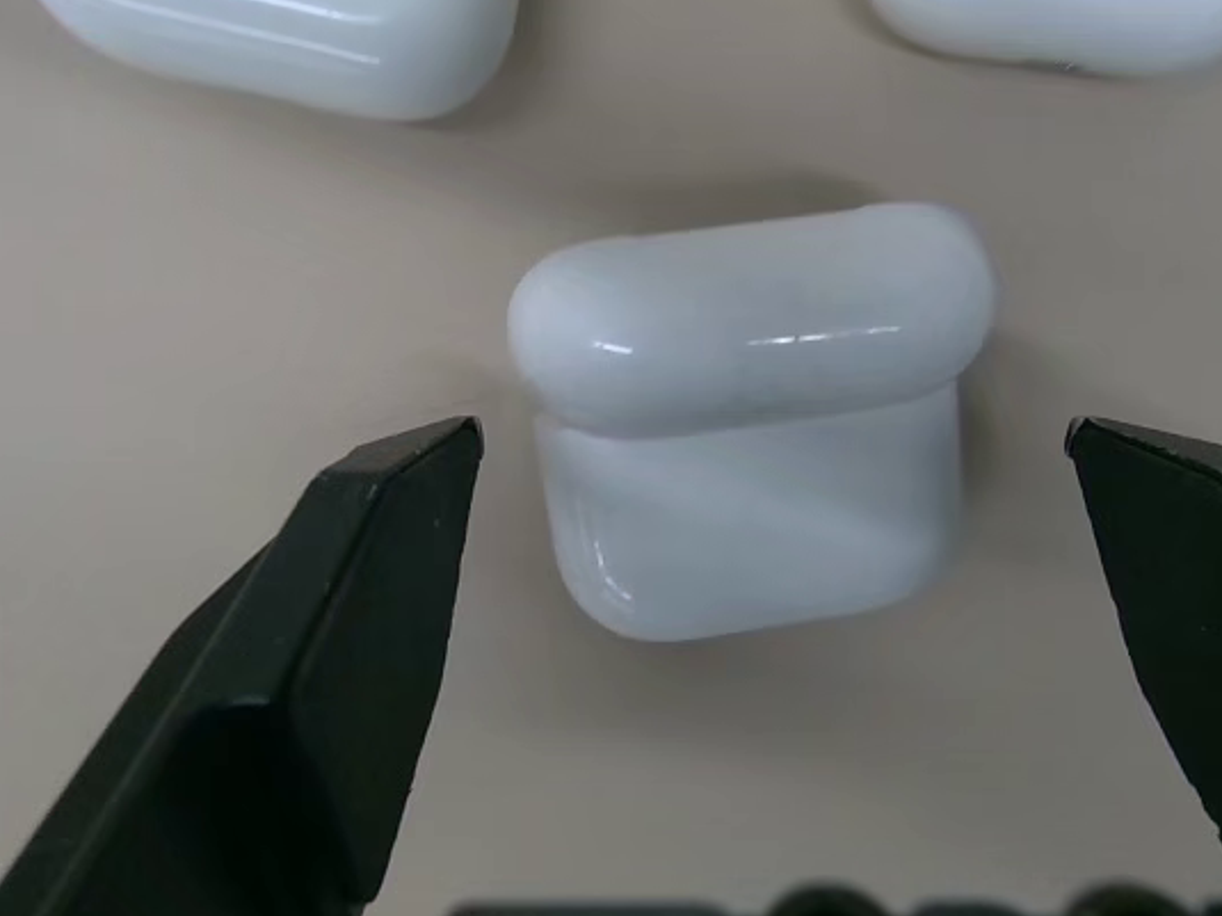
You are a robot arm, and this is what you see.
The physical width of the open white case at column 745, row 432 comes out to 0.048 m.
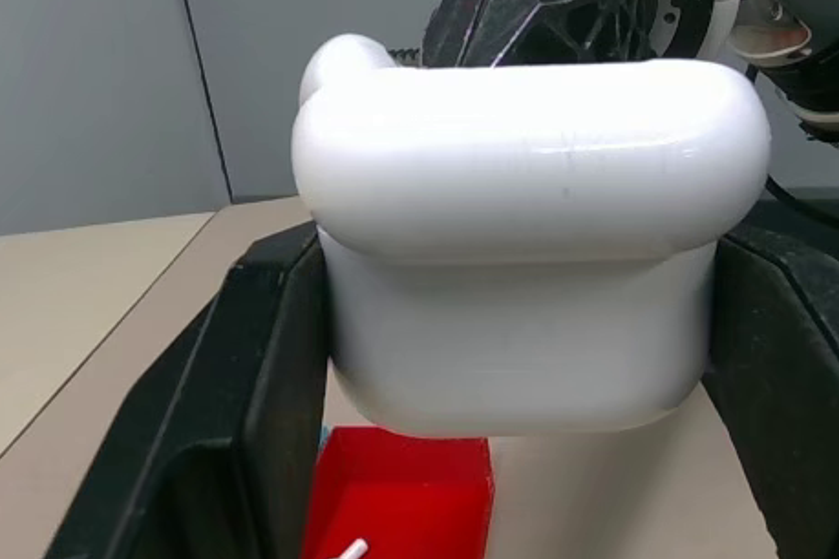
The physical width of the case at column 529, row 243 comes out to 0.046 m.
